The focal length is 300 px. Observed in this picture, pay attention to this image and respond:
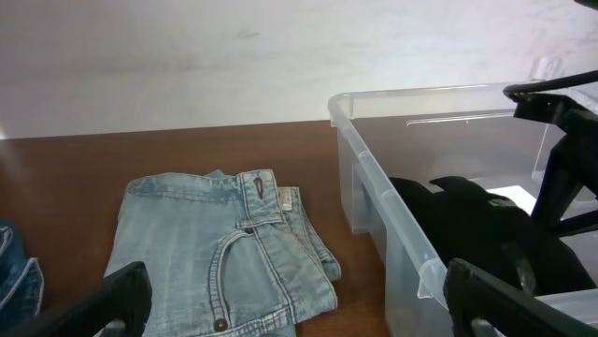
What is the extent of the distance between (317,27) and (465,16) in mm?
271

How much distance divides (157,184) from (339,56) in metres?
0.39

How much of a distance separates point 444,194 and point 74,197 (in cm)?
47.8

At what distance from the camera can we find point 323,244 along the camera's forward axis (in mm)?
319

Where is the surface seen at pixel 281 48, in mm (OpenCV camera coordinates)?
(-33, -219, 549)

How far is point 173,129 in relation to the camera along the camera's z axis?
61.0cm

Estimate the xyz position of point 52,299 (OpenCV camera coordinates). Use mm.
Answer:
(-234, 123, 285)

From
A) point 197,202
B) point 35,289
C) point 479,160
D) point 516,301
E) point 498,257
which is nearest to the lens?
point 516,301

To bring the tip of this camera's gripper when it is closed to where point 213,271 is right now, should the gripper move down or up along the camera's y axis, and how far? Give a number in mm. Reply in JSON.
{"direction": "down", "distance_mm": 57}

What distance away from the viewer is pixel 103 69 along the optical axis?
0.54m

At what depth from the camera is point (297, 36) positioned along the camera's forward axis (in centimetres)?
54.1

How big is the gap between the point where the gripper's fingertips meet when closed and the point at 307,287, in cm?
16.2

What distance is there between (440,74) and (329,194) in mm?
370

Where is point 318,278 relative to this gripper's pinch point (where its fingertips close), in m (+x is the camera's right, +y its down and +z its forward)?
(0.016, 0.057, 0.158)

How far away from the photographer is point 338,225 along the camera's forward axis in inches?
14.32

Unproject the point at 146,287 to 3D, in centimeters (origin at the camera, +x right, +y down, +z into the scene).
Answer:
(-4.8, 3.7, 9.3)

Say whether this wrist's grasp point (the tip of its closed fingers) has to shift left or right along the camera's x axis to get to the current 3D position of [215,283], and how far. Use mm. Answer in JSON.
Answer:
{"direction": "left", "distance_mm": 70}

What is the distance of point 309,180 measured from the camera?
1.471 ft

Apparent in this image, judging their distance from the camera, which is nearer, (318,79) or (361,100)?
(361,100)

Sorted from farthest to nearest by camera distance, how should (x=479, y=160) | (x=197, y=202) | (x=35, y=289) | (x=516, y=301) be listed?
(x=479, y=160) > (x=197, y=202) > (x=35, y=289) > (x=516, y=301)

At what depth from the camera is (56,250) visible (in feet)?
1.11

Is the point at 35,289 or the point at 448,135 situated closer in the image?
the point at 35,289

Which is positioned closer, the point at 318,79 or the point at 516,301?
the point at 516,301

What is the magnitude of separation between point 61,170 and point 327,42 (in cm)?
49.8

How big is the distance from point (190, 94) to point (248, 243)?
388 millimetres

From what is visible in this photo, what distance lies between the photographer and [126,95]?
0.57m

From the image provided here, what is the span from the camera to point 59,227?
371 millimetres
